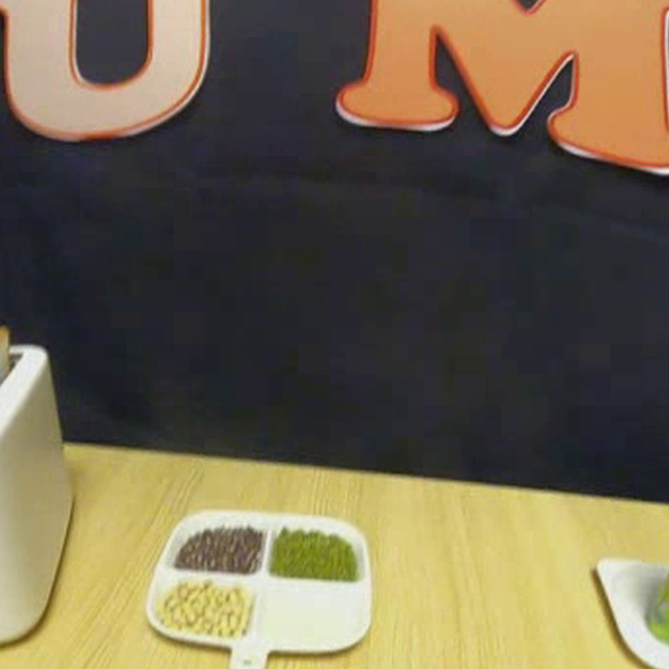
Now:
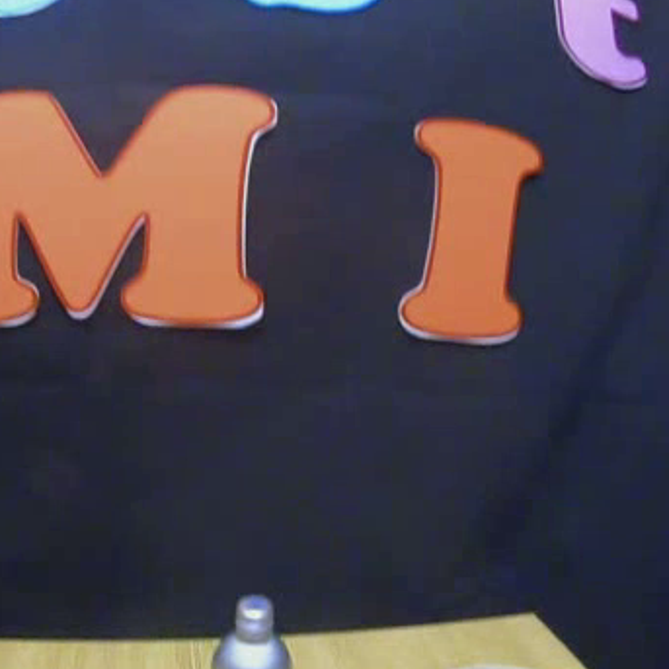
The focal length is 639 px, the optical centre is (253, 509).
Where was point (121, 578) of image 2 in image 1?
[501, 429]
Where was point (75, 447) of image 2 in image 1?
[483, 274]
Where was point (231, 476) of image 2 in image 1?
[638, 330]
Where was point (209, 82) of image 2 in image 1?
out of view
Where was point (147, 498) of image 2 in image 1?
[550, 341]
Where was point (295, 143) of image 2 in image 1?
out of view
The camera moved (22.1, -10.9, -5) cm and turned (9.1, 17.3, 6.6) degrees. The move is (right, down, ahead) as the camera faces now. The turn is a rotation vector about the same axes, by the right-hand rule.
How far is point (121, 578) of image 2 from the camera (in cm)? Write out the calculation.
In image 1: (501, 429)
Lens distortion: too large to triangulate
Depth ≈ 78.5 cm
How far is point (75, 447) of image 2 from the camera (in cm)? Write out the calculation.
In image 1: (483, 274)
Lens distortion: too large to triangulate
Depth ≈ 70.3 cm
